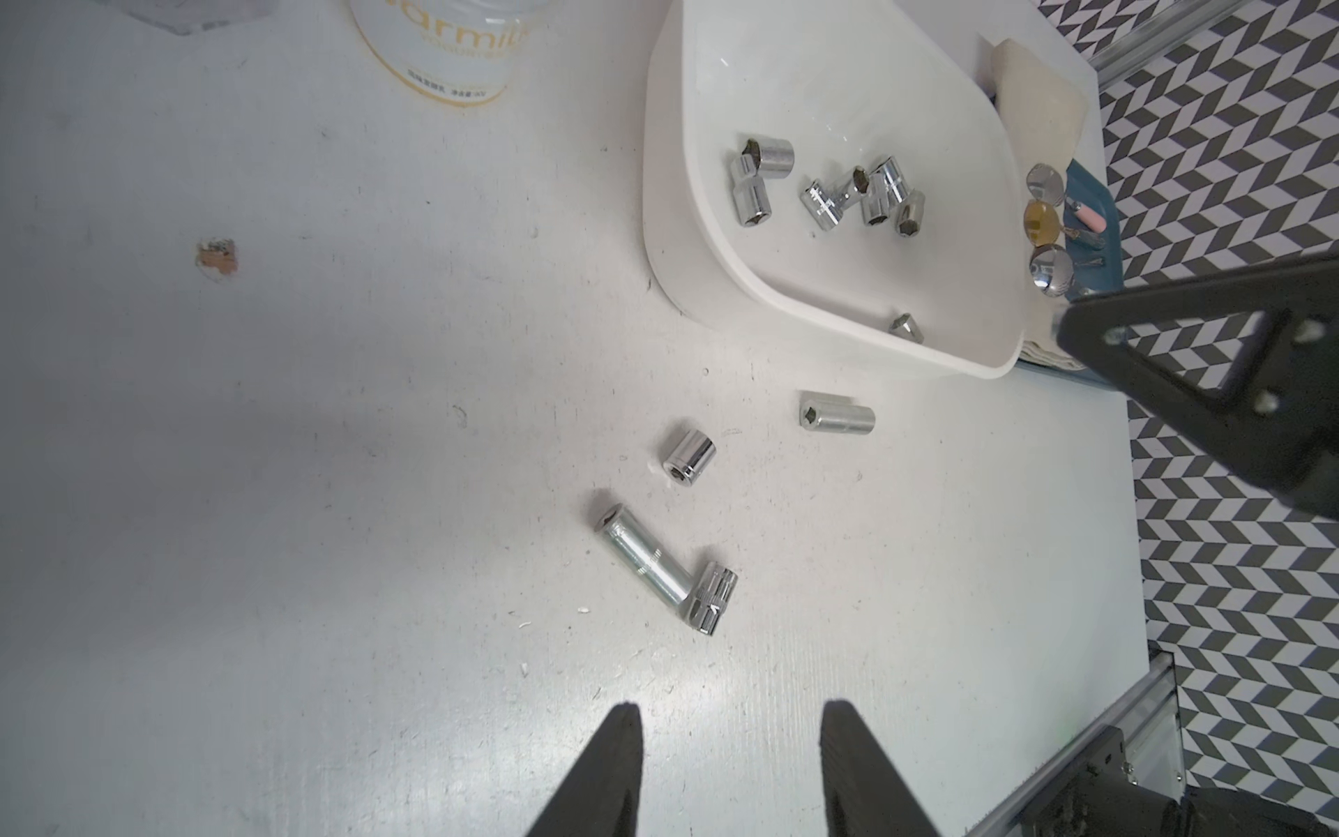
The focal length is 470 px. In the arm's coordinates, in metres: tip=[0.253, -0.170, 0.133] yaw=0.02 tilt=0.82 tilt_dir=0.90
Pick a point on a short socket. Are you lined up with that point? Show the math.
Short socket: pixel (774, 152)
Spot straight below the gripper: (537, 607)
Gap right in the picture ≈ 0.119 m
Gap up in the picture ≈ 0.226 m
Picture right, in the arm's axes = (cos(yaw), sin(yaw)) = (cos(0.02), sin(0.02)) = (1.000, 0.020)
Picture up, in the arm's axes = (-sin(yaw), cos(yaw)) = (-0.020, 1.000)
Move = gap right * picture right + gap up * picture up = 0.119 * (1.000, 0.020) + 0.226 * (-0.020, 1.000) = (0.114, 0.228) m
Target = tip + move = (0.253, -0.170) + (0.114, 0.228) = (0.367, 0.058) m
Length of the move = sqrt(0.114^2 + 0.228^2) = 0.255 m
Lined up (within 0.02 m)? 0.255 >= 0.02, so no
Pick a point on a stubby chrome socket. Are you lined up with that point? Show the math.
Stubby chrome socket: pixel (750, 193)
Spot straight below the gripper: (537, 607)
Gap right in the picture ≈ 0.103 m
Gap up in the picture ≈ 0.199 m
Picture right, in the arm's axes = (cos(yaw), sin(yaw)) = (cos(0.02), sin(0.02)) = (1.000, 0.020)
Picture up, in the arm's axes = (-sin(yaw), cos(yaw)) = (-0.020, 1.000)
Move = gap right * picture right + gap up * picture up = 0.103 * (1.000, 0.020) + 0.199 * (-0.020, 1.000) = (0.099, 0.201) m
Target = tip + move = (0.253, -0.170) + (0.099, 0.201) = (0.352, 0.031) m
Length of the move = sqrt(0.099^2 + 0.201^2) = 0.224 m
Lined up (within 0.02 m)? 0.224 >= 0.02, so no
